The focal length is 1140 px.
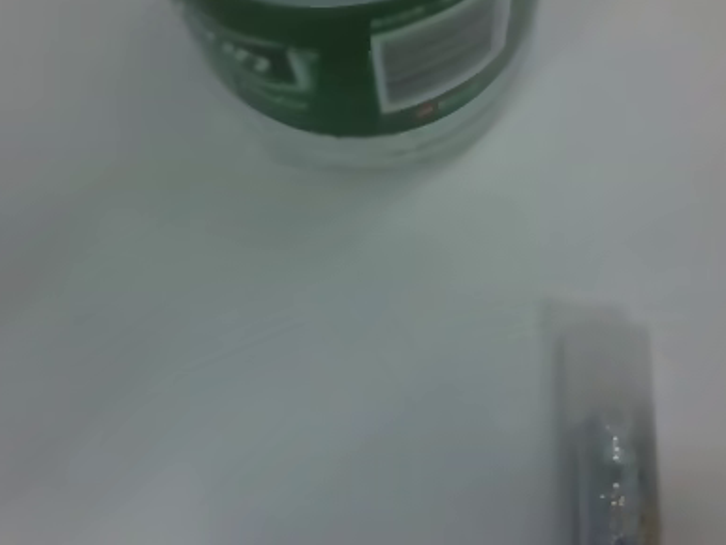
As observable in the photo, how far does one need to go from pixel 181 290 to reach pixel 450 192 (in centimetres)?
5.2

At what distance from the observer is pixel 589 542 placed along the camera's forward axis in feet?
0.621

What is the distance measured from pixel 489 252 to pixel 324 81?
0.062m

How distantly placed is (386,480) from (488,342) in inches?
1.18

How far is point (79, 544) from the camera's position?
0.199 meters

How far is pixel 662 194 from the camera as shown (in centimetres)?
20.5

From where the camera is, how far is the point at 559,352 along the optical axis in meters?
0.200

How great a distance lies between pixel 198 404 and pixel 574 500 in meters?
0.067

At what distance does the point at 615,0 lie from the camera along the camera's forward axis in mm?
212

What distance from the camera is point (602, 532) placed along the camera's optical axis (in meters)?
0.189

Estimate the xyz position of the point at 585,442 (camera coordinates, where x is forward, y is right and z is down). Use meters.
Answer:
(0.195, 0.038, 0.029)

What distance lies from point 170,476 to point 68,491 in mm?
18

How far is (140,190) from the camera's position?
21.0cm

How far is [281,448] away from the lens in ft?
0.655

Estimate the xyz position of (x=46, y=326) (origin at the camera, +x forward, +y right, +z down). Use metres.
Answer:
(0.206, -0.058, 0.010)

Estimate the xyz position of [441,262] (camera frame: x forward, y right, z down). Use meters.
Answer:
(0.205, 0.014, -0.002)

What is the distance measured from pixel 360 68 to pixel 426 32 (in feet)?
0.035

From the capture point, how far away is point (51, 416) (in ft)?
0.666
